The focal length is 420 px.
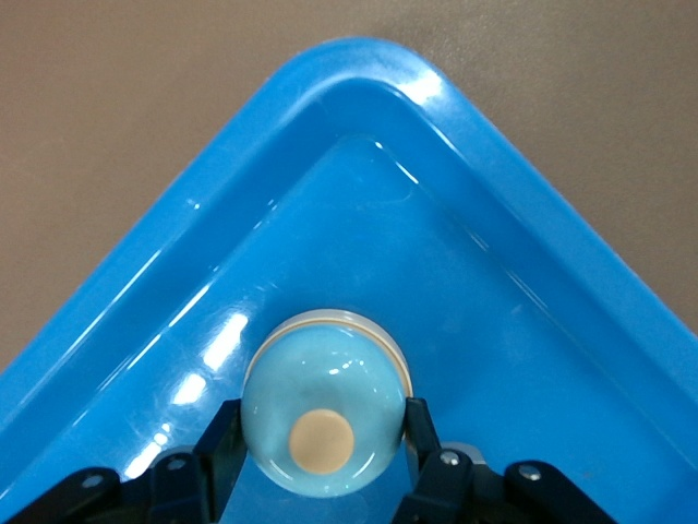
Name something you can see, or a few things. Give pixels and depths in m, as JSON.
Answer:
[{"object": "light-blue bell", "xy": [323, 409], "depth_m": 0.131}, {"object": "tray", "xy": [458, 218], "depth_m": 0.159}]

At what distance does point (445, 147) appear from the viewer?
13.2 centimetres

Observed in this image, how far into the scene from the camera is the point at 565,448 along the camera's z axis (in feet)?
0.549

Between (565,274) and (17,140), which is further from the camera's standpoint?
(17,140)

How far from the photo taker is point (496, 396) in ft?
0.547

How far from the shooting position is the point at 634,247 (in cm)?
16.0

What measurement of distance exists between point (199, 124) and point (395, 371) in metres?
0.120

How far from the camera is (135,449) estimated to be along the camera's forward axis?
17.7 centimetres

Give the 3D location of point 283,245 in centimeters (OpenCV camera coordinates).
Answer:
(-2.7, -0.7, 16.5)

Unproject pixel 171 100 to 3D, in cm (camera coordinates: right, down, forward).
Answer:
(-7.0, -6.4, 16.4)

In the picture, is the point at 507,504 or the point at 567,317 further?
the point at 567,317

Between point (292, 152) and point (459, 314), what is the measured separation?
0.286 ft

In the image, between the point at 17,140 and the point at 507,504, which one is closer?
the point at 507,504

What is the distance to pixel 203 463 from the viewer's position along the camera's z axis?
0.117m

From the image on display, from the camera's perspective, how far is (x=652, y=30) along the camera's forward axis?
153 mm

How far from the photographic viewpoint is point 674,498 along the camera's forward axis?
0.167 meters

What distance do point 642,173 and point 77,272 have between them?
0.226m
